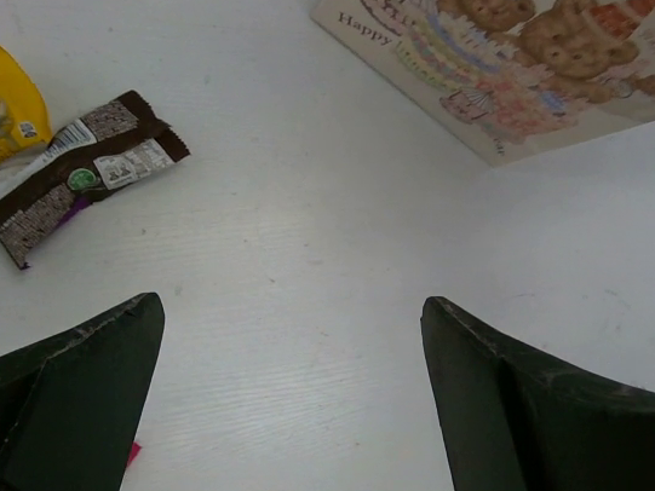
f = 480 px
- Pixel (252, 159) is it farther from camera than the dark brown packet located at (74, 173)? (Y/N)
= Y
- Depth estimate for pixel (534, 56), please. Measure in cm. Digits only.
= 30.6
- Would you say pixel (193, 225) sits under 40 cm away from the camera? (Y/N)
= Y
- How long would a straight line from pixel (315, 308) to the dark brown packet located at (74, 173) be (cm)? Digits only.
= 18.4
